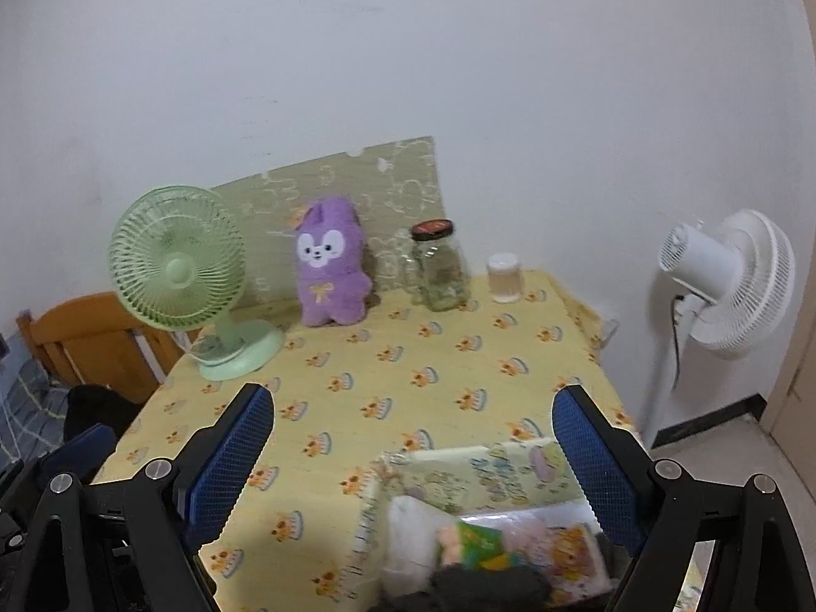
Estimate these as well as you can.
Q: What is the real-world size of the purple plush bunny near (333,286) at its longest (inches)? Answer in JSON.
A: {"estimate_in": 8.7}
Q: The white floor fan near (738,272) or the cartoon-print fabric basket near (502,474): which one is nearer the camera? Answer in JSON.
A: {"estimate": "cartoon-print fabric basket"}
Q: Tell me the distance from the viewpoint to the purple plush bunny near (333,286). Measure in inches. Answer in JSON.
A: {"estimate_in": 25.3}
